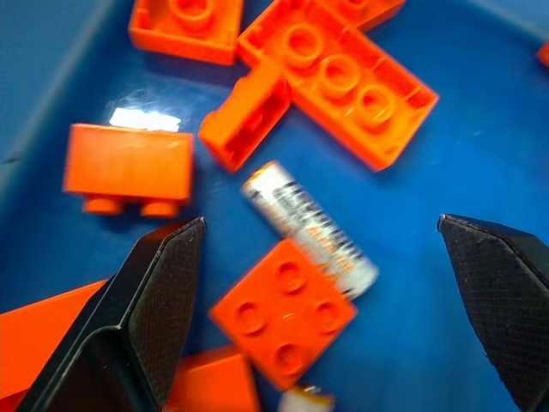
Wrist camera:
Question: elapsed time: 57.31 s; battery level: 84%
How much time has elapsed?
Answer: The elapsed time is 57.31 s.

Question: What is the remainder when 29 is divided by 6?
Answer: The remainder is 5.

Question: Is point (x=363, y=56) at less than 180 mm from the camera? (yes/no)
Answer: Yes.

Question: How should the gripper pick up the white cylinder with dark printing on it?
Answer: Grip gently across its sides.

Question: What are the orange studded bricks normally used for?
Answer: They are normally snapped together to build toy models and structures.

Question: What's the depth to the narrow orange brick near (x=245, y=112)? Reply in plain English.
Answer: Close to 98 mm.

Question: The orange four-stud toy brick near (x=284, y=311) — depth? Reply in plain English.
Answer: That's 93 mm.

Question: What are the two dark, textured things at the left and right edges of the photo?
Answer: The gripper's fingers.

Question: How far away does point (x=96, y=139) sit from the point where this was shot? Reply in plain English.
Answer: 87 mm or so.

